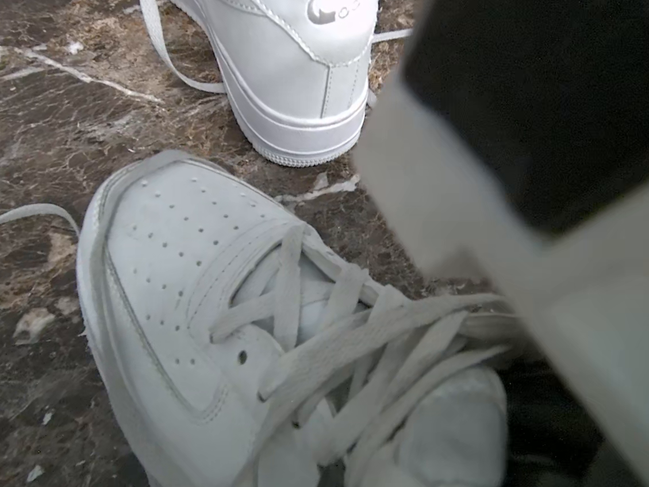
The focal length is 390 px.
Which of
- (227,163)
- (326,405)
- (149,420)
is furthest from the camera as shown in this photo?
(227,163)

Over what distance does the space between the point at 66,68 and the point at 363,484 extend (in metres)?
0.28

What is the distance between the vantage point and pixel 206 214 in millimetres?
150

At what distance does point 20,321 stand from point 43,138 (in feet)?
0.32

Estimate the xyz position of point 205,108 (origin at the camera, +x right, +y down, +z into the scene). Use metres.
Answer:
(-0.072, -0.077, 0.249)

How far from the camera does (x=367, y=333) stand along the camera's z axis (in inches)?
4.17

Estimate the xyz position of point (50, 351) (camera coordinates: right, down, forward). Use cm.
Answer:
(-12.1, 4.6, 18.2)

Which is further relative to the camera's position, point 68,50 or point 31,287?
point 68,50

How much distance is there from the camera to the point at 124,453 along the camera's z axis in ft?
0.55

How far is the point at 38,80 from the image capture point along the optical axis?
9.50 inches

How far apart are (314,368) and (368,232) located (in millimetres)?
133

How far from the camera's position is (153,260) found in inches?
5.70

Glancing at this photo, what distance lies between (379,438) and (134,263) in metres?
0.11

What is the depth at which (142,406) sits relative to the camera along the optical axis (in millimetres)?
137

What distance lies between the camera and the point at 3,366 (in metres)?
0.18

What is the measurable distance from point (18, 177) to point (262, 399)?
187mm

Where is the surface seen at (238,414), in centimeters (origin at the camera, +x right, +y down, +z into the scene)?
(-2.5, 4.8, 11.6)

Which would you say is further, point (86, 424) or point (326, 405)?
point (86, 424)

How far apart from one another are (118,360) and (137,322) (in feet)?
0.05

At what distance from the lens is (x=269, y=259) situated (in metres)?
0.14

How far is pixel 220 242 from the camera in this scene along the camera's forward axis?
0.14 metres

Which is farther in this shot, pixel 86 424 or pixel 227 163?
pixel 227 163

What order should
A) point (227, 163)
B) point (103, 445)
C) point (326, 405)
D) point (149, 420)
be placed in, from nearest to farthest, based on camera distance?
point (326, 405)
point (149, 420)
point (103, 445)
point (227, 163)
